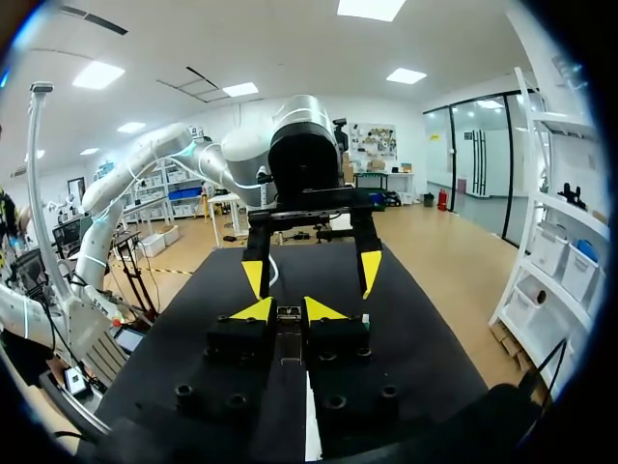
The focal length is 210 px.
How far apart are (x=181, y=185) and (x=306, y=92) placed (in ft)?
11.488

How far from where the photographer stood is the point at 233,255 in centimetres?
72.7

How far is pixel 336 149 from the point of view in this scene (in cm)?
18.4

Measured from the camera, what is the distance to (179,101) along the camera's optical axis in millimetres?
2962

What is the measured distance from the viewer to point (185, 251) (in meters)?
2.585

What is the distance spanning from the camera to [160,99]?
8.515 feet

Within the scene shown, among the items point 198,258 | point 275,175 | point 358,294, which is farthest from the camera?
point 198,258

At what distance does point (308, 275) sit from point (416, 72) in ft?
11.831

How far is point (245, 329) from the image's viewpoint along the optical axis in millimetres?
73

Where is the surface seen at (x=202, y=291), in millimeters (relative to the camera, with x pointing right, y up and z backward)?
(-265, -188, -516)

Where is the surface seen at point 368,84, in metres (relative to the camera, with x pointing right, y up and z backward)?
(1.410, 2.734, -3.097)

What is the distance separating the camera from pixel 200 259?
2.342 meters

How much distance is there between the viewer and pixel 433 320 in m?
0.335

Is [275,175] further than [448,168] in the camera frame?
No

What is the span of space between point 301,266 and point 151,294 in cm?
189.1

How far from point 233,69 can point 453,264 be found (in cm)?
386.9

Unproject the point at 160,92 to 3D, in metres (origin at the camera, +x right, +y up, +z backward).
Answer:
(-2.292, 2.260, -2.343)

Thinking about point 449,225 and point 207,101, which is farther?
point 207,101

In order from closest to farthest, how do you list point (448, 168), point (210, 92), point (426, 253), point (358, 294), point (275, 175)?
1. point (275, 175)
2. point (358, 294)
3. point (426, 253)
4. point (210, 92)
5. point (448, 168)

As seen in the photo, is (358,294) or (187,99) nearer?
(358,294)

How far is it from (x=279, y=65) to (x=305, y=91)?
1.291 metres

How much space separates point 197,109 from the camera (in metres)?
3.679

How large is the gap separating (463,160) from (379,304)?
420.0 centimetres
